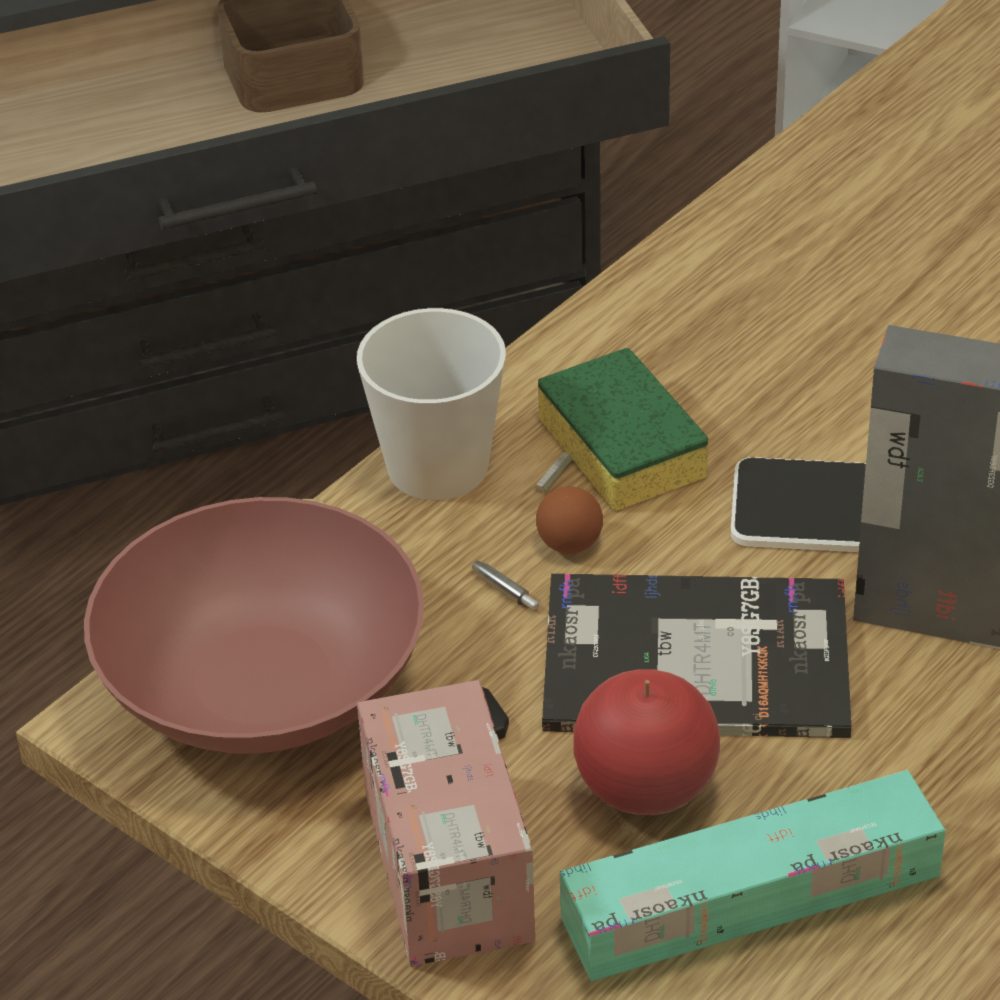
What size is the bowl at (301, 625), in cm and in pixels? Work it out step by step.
True size ≈ 18.7 cm
Opposite edges: (84, 625), (421, 625)
Apparent size = 421 − 84 = 337 px
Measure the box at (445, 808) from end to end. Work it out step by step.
True size ≈ 13.9 cm
Opposite edges: (415, 692), (482, 951)
Apparent size = √((482 − 415)² + (951 − 692)²) = 268 px
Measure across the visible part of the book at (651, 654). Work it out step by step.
True size ≈ 17.0 cm
Opposite edges: (546, 652), (847, 658)
Apparent size = √((847 − 546)² + (658 − 652)²) = 301 px
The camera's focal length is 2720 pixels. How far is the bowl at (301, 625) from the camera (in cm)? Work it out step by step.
Distance from the camera = focal length × true size / apparent size = 2720 × 18.7 / 337 = 150.9 cm
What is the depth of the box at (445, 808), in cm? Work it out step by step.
Distance from the camera = focal length × true size / apparent size = 2720 × 13.9 / 268 = 141.1 cm
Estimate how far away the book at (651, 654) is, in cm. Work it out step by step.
Distance from the camera = focal length × true size / apparent size = 2720 × 17.0 / 301 = 153.6 cm
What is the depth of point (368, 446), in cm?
284.0
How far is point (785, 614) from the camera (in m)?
1.558
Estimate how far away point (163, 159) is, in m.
2.296
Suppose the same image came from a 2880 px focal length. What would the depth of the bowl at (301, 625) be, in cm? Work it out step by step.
Distance from the camera = focal length × true size / apparent size = 2880 × 18.7 / 337 = 159.8 cm
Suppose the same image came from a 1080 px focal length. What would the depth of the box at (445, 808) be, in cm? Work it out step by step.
Distance from the camera = focal length × true size / apparent size = 1080 × 13.9 / 268 = 56.0 cm
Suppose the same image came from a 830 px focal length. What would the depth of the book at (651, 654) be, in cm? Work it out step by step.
Distance from the camera = focal length × true size / apparent size = 830 × 17.0 / 301 = 46.9 cm
